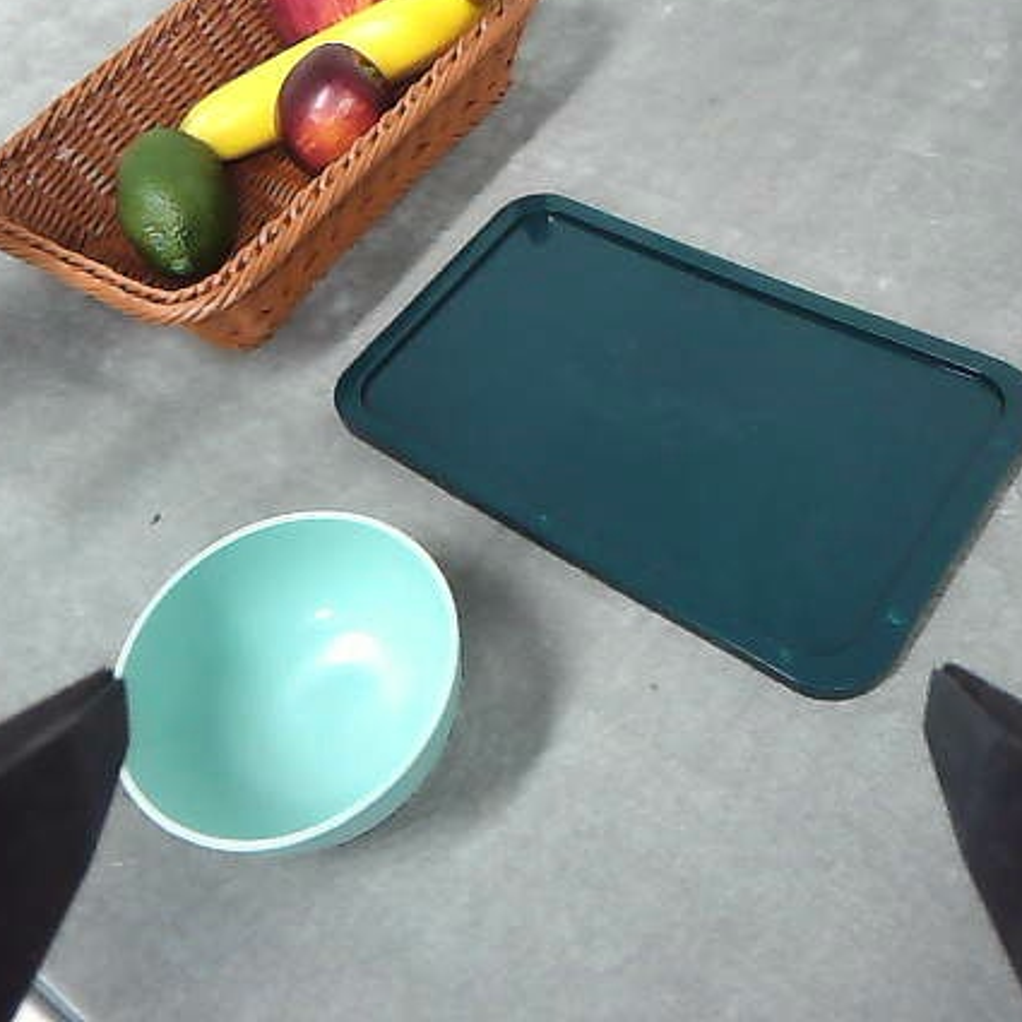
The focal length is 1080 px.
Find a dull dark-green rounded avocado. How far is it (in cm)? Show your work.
Location: (174, 198)
Edge pixels: (116, 204), (236, 204)
Span in the image = 236 − 116 = 120 px
True span ≈ 5.6 cm
Depth = focal length × true span / span in the image = 1080 × 5.6 / 120 = 50.4 cm
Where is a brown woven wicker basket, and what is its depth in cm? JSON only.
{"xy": [78, 198], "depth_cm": 57.5}
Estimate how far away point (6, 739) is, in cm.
10.3
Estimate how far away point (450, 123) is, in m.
0.56
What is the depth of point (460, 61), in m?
0.52
